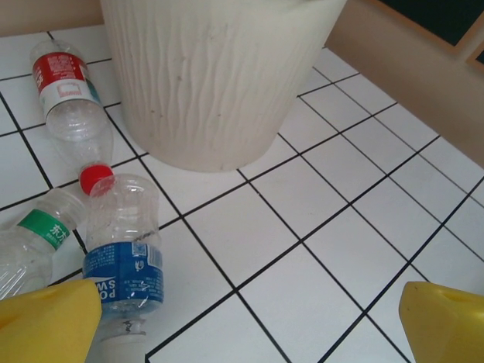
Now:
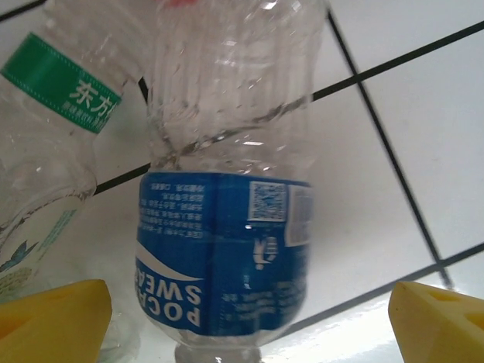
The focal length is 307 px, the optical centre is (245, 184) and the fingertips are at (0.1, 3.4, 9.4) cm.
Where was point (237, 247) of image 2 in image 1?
[128, 263]
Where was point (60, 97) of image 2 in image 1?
[46, 231]
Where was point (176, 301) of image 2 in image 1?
[104, 290]
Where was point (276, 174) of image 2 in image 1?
[141, 241]
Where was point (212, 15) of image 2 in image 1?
[112, 196]
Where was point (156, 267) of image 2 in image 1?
[95, 280]
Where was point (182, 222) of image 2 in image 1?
[106, 260]
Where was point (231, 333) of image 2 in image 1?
[128, 296]
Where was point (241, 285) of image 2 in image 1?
[130, 276]
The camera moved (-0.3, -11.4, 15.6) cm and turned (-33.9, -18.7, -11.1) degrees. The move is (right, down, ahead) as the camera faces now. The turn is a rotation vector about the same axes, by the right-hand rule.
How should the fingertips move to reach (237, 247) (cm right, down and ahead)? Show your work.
Match in image 1: (128, 263)
Lens distortion: small
With the camera's turn undone = (128, 263) rotated by (33.9, 18.7, 11.1) degrees = (239, 62)
Parallax in y = 62 − 247 = -185 px
Pixels from centre = 62 − 184 = -122 px
Depth = (focal length × move down − pixels from centre × move ahead) ÷ parallax = (307 × (-11.4) − (-122) × 15.6) ÷ (-185) = (-3499.8 − (-1903.2)) ÷ (-185) = -1596.6 ÷ (-185) = 8.6 cm
Right of the camera = (x − centre x) × depth ÷ focal length = (237 − 245) × 8.6 ÷ 307 = -0.2 cm
Down from the camera = (y − centre y) × depth ÷ focal length = (247 − 184) × 8.6 ÷ 307 = 1.8 cm
Offset = (right, down, depth) − fingertips = (-0.2, 1.8, 8.6) − (0.1, 3.4, 9.4) = (-0.3, -1.6, -0.8) cm
Would the fingertips close on that exact spot? maybe
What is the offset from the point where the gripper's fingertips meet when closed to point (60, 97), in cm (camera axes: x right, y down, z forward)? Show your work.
Match in image 1: (46, 231)
Lens distortion: small
With the camera's turn undone = (46, 231) rotated by (33.9, 18.7, 11.1) degrees = (167, 15)
Parallax in x = 167 − 60 = 107 px
Pixels from centre = 167 − 245 = -78 px
Depth = (focal length × move right − pixels from centre × move ahead) ÷ parallax = (307 × (-0.3) − (-78) × 15.6) ÷ 107 = (-92.1 − (-1216.8)) ÷ 107 = 1124.7 ÷ 107 = 10.5 cm
Right of the camera = (x − centre x) × depth ÷ focal length = (60 − 245) × 10.5 ÷ 307 = -6.3 cm
Down from the camera = (y − centre y) × depth ÷ focal length = (97 − 184) × 10.5 ÷ 307 = -3.0 cm
Offset = (right, down, depth) − fingertips = (-6.3, -3.0, 10.5) − (0.1, 3.4, 9.4) = (-6.4, -6.4, 1.1) cm
Would the fingertips close on that exact spot? no
